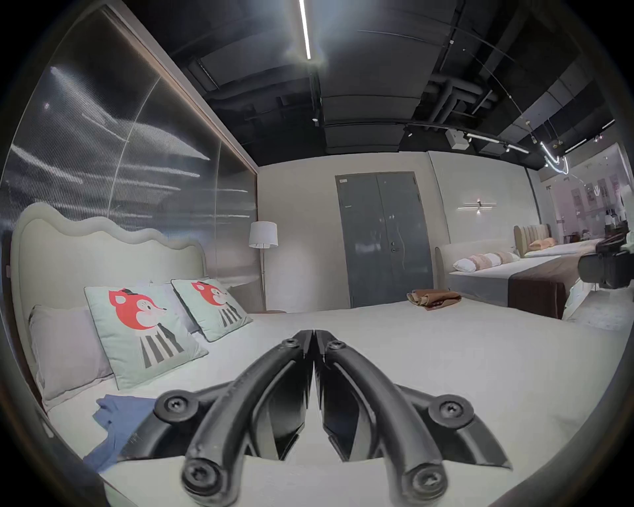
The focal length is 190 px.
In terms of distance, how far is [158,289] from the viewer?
64.1 cm

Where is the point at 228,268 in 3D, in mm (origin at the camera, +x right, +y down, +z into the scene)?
(-1021, 180, 1995)

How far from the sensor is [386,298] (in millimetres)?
2830

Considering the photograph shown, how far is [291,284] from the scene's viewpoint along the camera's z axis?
9.632 ft

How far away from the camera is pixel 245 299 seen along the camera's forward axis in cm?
228.5

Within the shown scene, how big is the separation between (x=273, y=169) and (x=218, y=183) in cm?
147.4

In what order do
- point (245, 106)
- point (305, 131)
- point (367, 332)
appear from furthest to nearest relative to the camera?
point (305, 131) > point (245, 106) > point (367, 332)

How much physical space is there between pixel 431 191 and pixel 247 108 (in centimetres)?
364.6

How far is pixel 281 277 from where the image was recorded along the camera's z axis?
9.707ft

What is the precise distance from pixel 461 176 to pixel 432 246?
1665mm

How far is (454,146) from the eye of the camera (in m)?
2.798

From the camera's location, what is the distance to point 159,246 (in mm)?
974

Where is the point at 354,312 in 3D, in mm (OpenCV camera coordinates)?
(236, 385, 1160)

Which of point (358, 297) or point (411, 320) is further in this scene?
point (358, 297)

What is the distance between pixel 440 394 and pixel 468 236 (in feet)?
11.650

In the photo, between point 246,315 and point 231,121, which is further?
point 231,121

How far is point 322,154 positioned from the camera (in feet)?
10.093

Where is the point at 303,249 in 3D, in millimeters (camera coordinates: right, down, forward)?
(-216, -59, 2974)

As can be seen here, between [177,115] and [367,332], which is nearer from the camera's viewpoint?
[367,332]

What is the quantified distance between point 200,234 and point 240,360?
138.3 cm

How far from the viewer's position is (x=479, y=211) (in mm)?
2719

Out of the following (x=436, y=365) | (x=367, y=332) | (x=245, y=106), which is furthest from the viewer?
(x=245, y=106)

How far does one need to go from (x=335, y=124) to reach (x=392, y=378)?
2.894 meters
